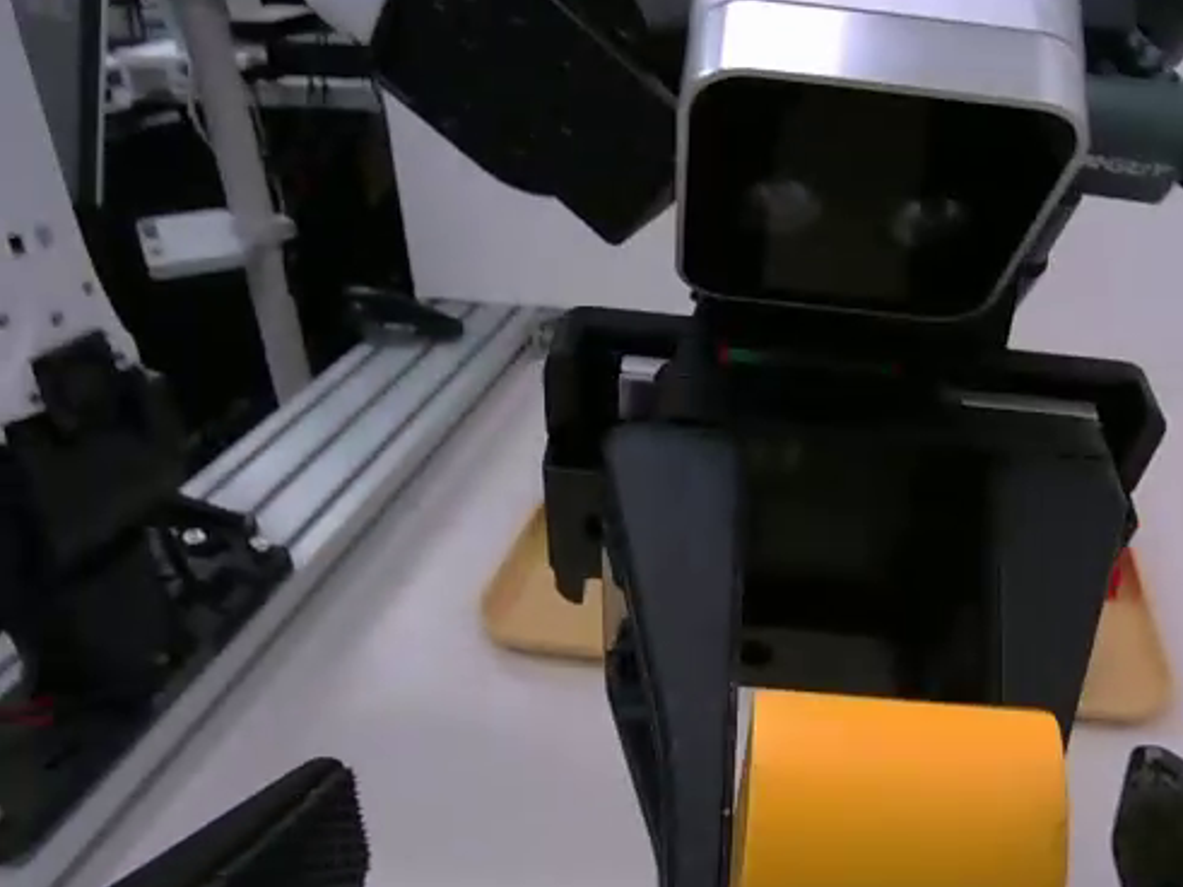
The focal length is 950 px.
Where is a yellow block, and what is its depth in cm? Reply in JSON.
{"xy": [902, 825], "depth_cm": 9.0}
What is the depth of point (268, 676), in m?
0.502
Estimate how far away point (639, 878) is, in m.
0.402
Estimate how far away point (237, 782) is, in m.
0.443
